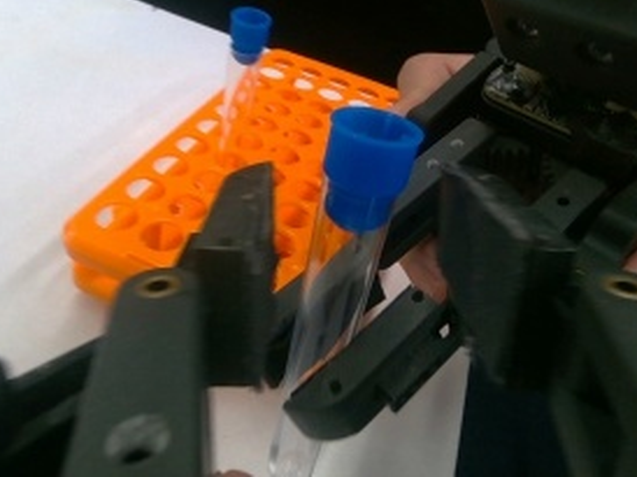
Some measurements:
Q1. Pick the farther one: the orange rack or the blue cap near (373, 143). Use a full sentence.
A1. Checking the orange rack against the blue cap near (373, 143), the farther from the camera turns out to be the orange rack.

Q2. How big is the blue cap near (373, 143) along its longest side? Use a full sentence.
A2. In the real world, the longest dimension of the blue cap near (373, 143) is about 23 millimetres.

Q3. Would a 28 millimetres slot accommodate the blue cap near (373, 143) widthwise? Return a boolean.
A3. true

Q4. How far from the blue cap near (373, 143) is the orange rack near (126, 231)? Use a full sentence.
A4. The orange rack near (126, 231) and the blue cap near (373, 143) are 160 millimetres apart.

